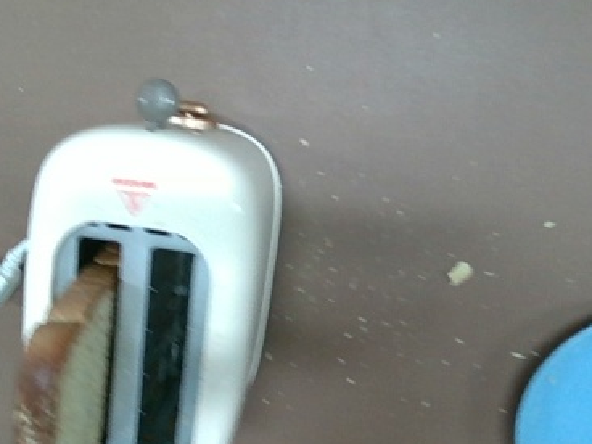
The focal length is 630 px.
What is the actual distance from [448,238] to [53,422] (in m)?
0.323

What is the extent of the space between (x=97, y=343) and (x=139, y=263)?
0.160ft

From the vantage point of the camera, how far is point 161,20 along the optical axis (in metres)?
0.465

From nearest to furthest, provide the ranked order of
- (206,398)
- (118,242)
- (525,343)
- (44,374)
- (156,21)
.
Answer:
(44,374) → (206,398) → (118,242) → (156,21) → (525,343)

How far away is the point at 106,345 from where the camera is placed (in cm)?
34.3

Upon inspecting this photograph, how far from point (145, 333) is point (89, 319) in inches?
1.98

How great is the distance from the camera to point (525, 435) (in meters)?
0.497

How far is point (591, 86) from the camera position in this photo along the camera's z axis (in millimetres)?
468

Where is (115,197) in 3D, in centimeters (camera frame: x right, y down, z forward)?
(-9.6, -1.3, 32.5)

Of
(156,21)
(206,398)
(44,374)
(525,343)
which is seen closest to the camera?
(44,374)

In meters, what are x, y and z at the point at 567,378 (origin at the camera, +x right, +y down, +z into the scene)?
(0.213, 0.124, 0.498)

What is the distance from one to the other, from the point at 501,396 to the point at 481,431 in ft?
0.114

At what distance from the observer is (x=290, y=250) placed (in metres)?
0.493

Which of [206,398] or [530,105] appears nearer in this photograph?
[206,398]

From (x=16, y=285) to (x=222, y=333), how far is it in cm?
25.0

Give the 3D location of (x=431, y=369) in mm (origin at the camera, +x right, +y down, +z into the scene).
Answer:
(109, 120, 506)

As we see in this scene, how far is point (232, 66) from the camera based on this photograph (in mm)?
470

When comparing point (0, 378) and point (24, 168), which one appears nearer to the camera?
point (24, 168)

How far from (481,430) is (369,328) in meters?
0.129

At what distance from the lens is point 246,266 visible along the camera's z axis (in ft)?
1.111

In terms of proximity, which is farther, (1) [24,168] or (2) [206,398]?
(1) [24,168]

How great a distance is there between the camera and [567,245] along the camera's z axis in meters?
0.487

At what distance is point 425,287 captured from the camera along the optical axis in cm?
49.5
